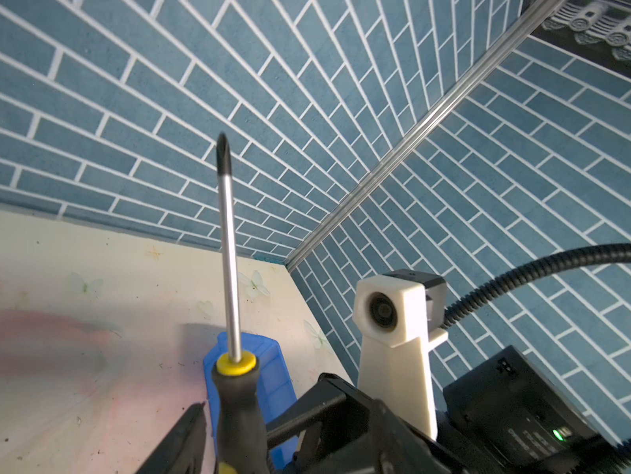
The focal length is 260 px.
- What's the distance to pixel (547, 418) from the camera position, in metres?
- approximately 0.157 metres
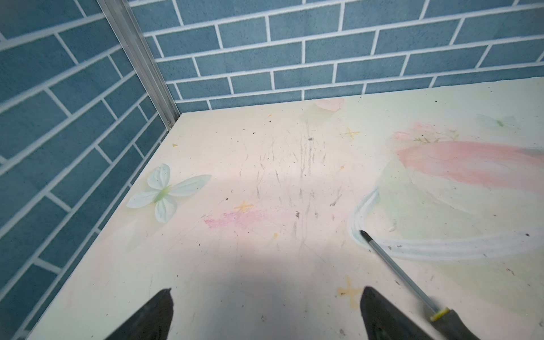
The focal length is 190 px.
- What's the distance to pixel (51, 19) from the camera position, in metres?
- approximately 0.258 metres
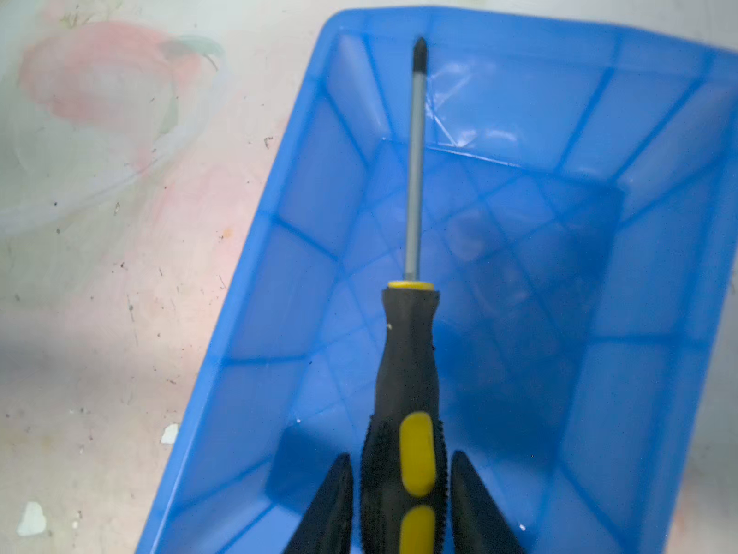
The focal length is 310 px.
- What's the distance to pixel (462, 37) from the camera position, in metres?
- approximately 0.102 metres
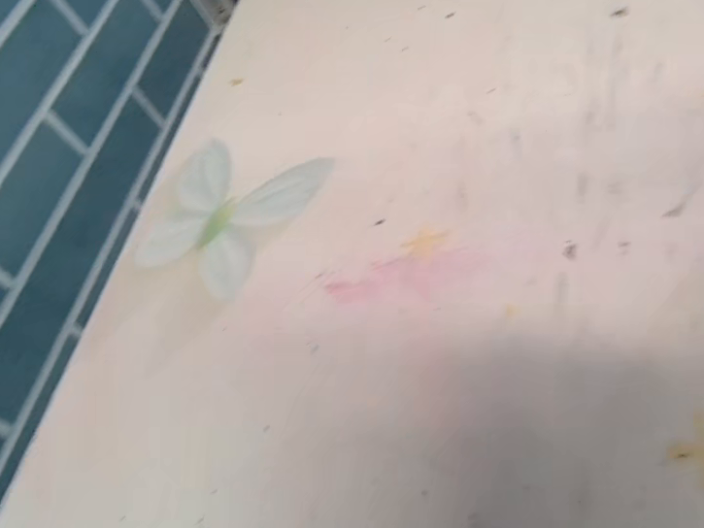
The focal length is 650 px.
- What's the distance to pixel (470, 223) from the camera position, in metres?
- approximately 0.281 metres
